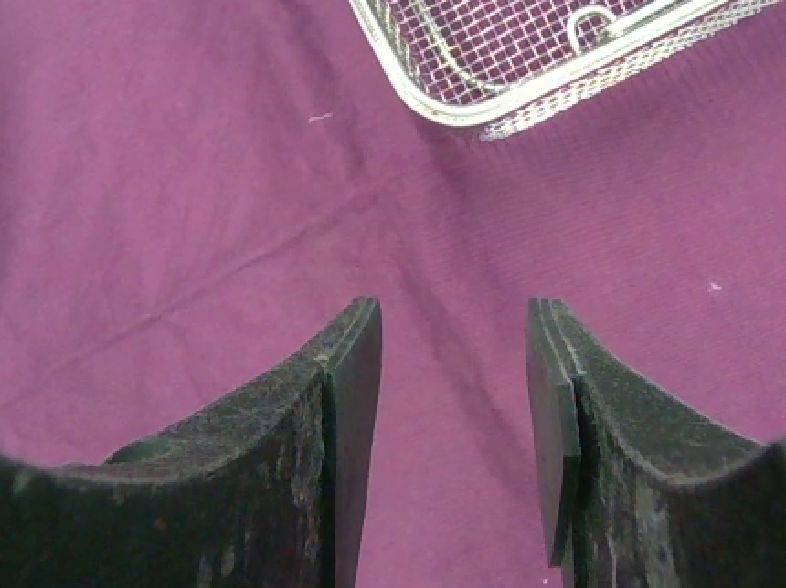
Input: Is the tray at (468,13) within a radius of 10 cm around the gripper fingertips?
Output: no
